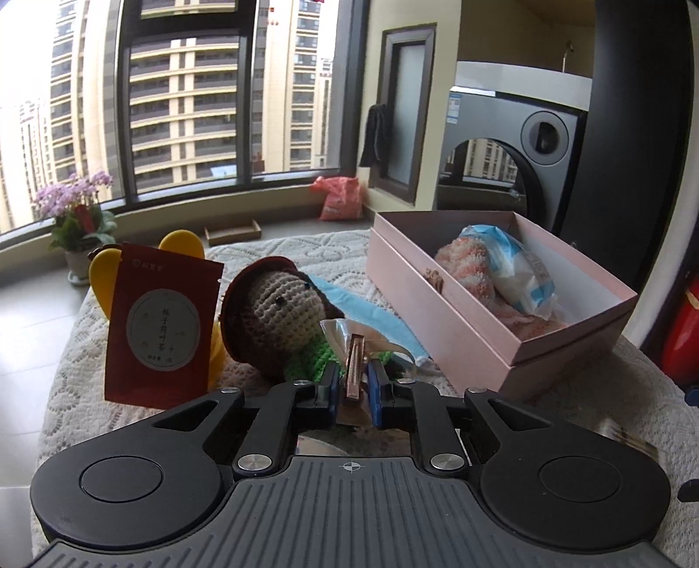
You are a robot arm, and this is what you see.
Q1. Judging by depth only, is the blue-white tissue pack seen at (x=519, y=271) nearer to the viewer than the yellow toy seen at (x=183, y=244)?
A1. no

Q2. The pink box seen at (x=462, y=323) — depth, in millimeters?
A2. 199 mm

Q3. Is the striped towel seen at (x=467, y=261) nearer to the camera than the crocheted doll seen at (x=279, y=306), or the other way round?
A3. the crocheted doll

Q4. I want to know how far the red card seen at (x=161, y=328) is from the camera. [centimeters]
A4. 17.2 cm

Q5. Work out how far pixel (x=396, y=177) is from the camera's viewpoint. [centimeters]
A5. 169.4 cm

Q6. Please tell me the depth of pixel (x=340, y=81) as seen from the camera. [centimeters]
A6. 172.3 cm

